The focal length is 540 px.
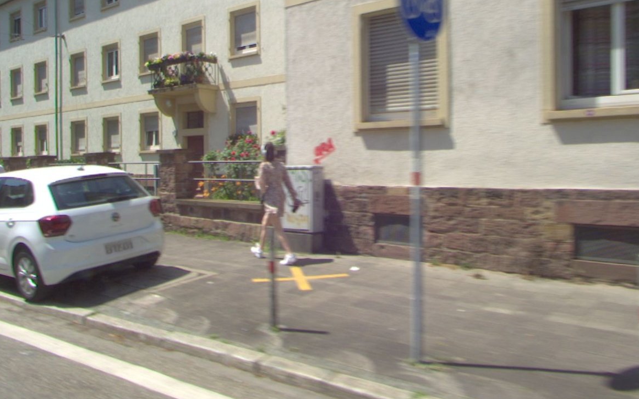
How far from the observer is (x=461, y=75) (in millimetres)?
6999

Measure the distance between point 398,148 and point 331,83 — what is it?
151cm

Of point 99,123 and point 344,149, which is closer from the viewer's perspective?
point 344,149

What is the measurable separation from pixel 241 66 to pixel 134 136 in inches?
259

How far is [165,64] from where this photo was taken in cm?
1866

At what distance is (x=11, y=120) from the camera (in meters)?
28.6

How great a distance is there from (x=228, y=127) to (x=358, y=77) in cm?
1109

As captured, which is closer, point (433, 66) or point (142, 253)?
point (142, 253)

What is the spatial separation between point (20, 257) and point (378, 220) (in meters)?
4.66

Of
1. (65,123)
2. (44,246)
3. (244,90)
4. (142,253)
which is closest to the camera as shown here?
(44,246)

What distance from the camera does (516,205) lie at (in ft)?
21.7

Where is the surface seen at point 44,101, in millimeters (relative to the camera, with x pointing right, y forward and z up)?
(-13615, 26263, 4641)

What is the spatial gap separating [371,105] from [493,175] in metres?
2.12

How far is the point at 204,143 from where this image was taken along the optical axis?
19.3 metres

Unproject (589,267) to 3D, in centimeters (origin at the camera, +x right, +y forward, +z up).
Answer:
(302, 618, -73)

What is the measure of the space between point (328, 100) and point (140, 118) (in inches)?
593

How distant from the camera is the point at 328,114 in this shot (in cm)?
835

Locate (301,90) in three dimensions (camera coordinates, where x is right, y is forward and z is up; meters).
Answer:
(-0.28, 8.61, 1.68)

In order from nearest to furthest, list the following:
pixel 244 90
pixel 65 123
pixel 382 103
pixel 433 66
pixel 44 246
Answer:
1. pixel 44 246
2. pixel 433 66
3. pixel 382 103
4. pixel 244 90
5. pixel 65 123

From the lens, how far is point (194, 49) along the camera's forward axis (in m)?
19.4

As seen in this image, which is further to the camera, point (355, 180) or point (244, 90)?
point (244, 90)

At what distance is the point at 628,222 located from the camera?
592 cm

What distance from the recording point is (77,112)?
2439cm
